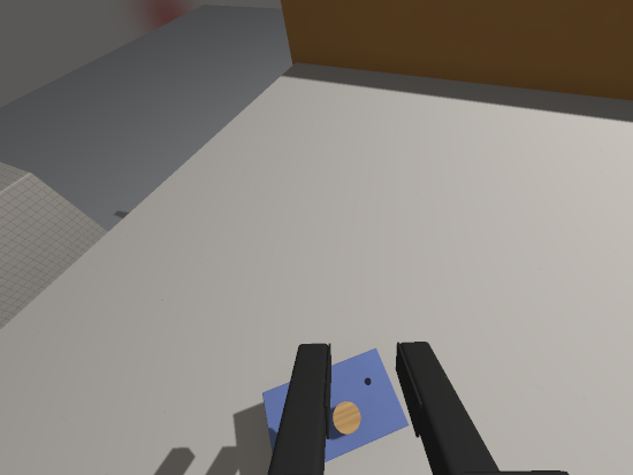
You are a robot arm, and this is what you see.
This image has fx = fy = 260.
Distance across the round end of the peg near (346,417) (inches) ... 0.8
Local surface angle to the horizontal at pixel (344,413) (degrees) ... 0
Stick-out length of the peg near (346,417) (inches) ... 0.6
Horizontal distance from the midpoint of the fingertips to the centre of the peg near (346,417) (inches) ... 1.0
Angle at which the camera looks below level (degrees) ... 52
